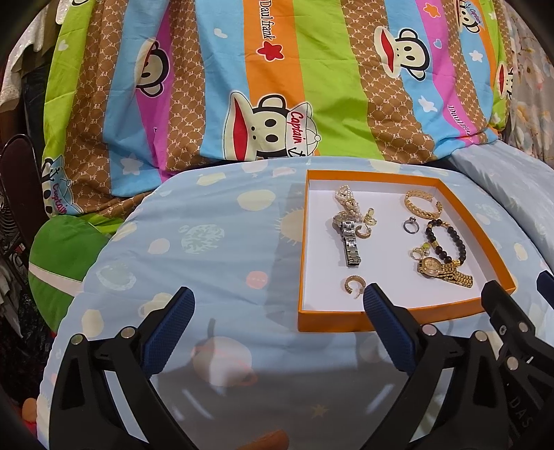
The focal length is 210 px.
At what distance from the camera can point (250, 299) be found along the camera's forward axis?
0.164 m

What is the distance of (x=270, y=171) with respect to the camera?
343 millimetres

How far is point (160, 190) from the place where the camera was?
33.8 cm

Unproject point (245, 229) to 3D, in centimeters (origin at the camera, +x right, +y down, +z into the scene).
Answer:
(-3.4, 0.5, 23.4)

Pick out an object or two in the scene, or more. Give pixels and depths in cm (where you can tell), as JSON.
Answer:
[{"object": "orange tray", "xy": [444, 313], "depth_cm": 11.1}, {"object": "gold cuff", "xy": [421, 204], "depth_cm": 24.9}, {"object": "silver watch", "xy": [350, 242], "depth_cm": 19.5}, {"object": "silver ring", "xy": [410, 225]}, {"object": "gold watch", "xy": [443, 272], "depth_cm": 14.9}, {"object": "blue bedsheet", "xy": [208, 260], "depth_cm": 20.2}]

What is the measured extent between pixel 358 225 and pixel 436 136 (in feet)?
1.243

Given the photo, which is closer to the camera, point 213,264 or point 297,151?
point 213,264

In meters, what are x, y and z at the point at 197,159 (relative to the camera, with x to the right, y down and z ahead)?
(-0.184, -0.150, 0.452)

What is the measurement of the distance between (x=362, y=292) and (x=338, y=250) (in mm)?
53

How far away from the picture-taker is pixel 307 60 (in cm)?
40.5

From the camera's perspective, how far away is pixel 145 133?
1.465ft

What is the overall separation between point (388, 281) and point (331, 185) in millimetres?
163

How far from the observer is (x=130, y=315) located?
0.486 feet

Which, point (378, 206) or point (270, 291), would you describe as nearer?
point (270, 291)

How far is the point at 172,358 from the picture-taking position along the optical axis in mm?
122

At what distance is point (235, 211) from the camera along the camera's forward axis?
26.4 centimetres

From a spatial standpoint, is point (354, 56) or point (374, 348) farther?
point (354, 56)

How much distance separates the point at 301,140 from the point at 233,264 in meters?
0.340
